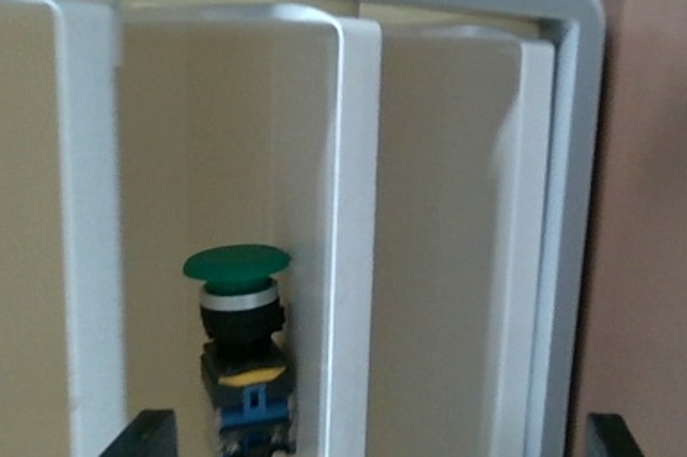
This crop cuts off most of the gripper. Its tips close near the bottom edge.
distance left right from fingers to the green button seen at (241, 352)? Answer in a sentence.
To be in line with the green button seen at (241, 352), the fingertips should slide 0.058 metres left.

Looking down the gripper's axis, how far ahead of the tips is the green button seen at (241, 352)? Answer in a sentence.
Along the gripper's pointing direction, the green button seen at (241, 352) lies ahead of the fingertips by 0.094 metres.

